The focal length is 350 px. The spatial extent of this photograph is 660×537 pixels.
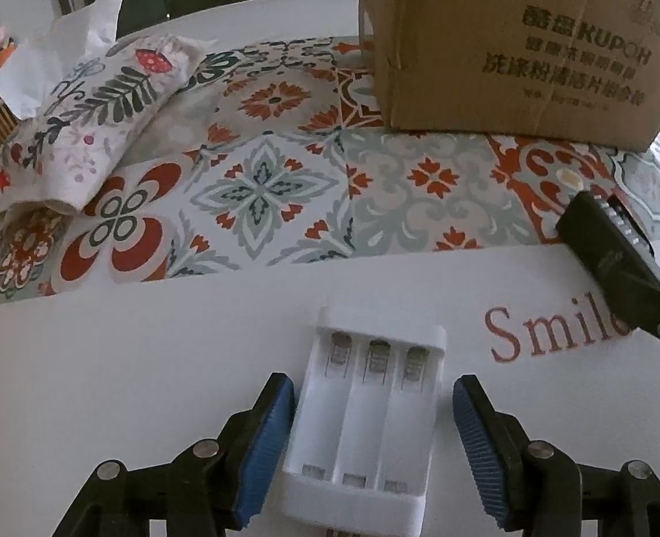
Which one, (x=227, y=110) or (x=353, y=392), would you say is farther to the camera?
(x=227, y=110)

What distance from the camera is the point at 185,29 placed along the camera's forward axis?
16.32 inches

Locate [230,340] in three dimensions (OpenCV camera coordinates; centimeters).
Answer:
(-4.1, 2.8, 13.7)

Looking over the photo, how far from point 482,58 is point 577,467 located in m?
0.189

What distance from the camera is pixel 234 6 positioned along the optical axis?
1.510 feet

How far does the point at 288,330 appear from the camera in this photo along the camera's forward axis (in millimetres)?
137

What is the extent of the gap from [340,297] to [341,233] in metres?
0.034

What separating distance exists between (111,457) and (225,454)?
82 millimetres

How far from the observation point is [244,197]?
18.1 cm

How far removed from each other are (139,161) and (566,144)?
0.982 ft

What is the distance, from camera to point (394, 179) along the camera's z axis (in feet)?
0.591

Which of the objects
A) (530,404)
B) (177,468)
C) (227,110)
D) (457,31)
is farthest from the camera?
(227,110)

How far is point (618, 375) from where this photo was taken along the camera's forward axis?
0.364 feet

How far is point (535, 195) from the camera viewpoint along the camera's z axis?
0.170m

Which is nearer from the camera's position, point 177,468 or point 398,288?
point 177,468

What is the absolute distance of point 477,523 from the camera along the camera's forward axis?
0.090 metres

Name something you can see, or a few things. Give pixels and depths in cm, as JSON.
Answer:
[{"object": "brown cardboard box", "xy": [521, 34], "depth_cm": 13.6}, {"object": "black bike light", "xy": [605, 241], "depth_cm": 12.6}]

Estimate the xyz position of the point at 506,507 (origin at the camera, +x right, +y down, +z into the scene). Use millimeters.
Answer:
(36, 51, 55)
